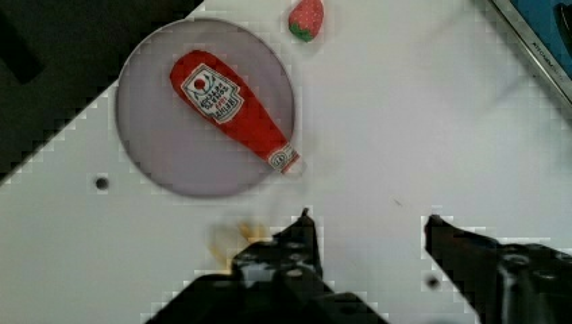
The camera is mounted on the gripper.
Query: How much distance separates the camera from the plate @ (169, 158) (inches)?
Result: 22.5 inches
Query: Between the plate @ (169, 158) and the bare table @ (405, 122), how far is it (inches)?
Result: 13.2 inches
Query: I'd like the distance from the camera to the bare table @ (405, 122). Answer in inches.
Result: 23.4 inches
